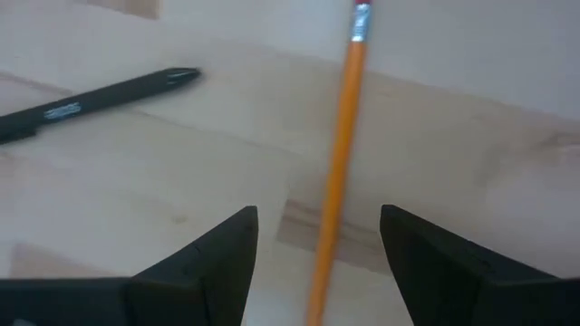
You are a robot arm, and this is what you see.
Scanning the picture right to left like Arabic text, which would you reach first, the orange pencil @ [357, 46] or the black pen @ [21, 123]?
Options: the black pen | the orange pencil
the orange pencil
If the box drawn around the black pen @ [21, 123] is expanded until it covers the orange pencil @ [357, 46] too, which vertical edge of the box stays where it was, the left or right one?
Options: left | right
left
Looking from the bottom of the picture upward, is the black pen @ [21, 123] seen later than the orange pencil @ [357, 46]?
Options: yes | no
no
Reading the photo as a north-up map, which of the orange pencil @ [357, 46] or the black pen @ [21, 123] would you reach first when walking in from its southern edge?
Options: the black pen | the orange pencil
the black pen
